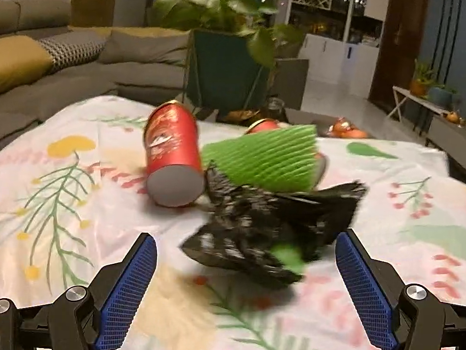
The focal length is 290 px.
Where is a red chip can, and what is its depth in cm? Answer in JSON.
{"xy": [173, 158], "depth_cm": 23.0}
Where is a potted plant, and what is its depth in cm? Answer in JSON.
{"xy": [231, 51], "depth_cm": 48.2}
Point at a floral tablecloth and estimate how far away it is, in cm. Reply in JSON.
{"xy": [15, 220], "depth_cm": 17.2}
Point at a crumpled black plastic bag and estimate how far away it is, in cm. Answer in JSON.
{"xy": [273, 235], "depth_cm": 18.4}
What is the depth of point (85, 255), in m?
0.170
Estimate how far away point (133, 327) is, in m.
0.139
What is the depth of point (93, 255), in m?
0.173
